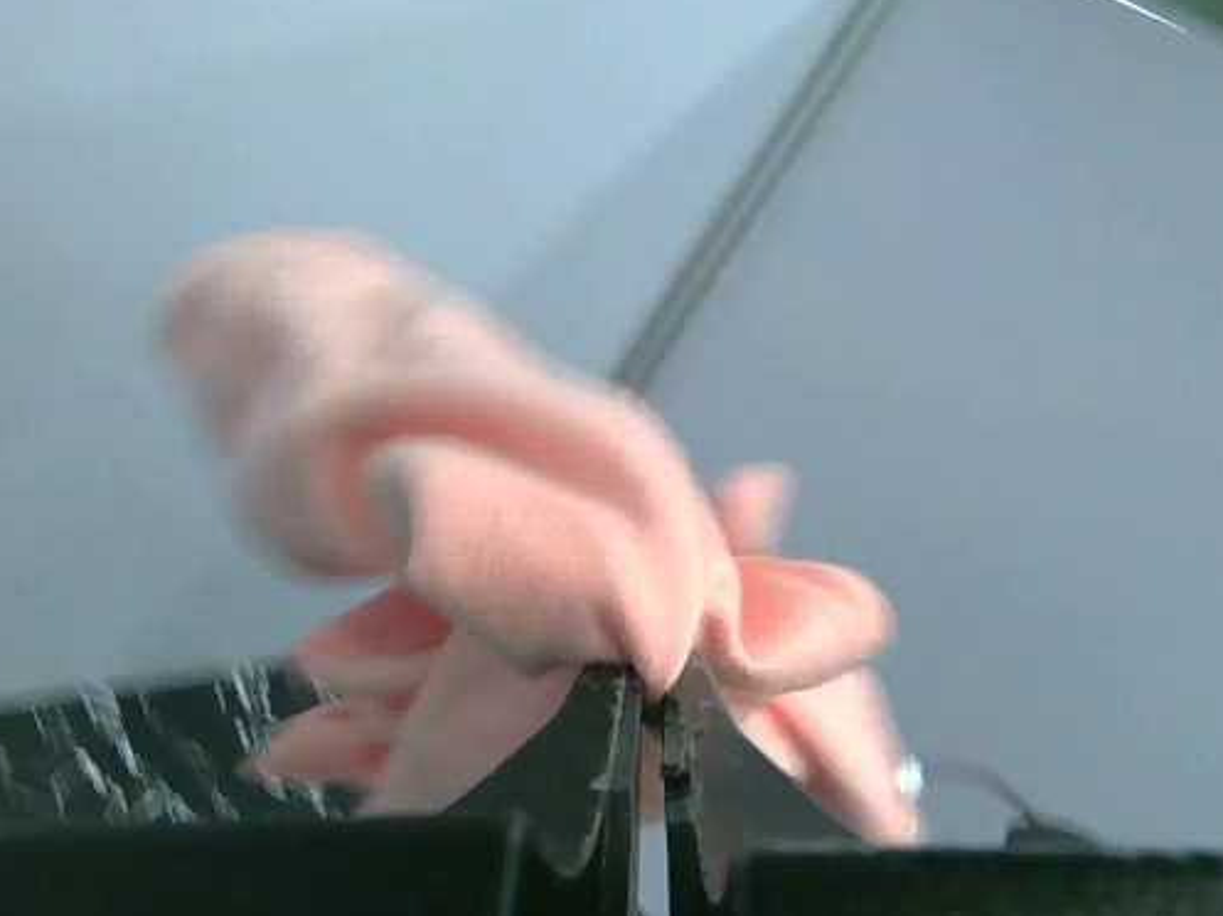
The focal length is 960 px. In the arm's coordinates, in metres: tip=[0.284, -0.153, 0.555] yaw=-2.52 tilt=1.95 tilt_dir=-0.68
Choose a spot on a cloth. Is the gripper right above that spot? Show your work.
Cloth: at (542, 535)
Spot straight below the gripper: (655, 670)
Error right in the image ~ -0.027 m
Error up in the image ~ -0.007 m, ignoring height (the point only appears above the landing spot because of the viewpoint)
Image right, in the arm's axes = (cos(yaw), sin(yaw)) = (cos(-2.52), sin(-2.52)) = (-0.813, -0.582)
Image up, in the arm's axes = (-sin(yaw), cos(yaw)) = (0.582, -0.813)
Move = error right * image right + error up * image up = -0.027 * (-0.813, -0.582) + (-0.007) * (0.582, -0.813) = (0.018, 0.021) m
Goal = tip + move = (0.284, -0.153) + (0.018, 0.021) = (0.302, -0.132) m
Distance to move = sqrt(0.018**2 + 0.021**2) = 0.028 m
Lined up (within 0.02 m)? 0.028 >= 0.02, so no
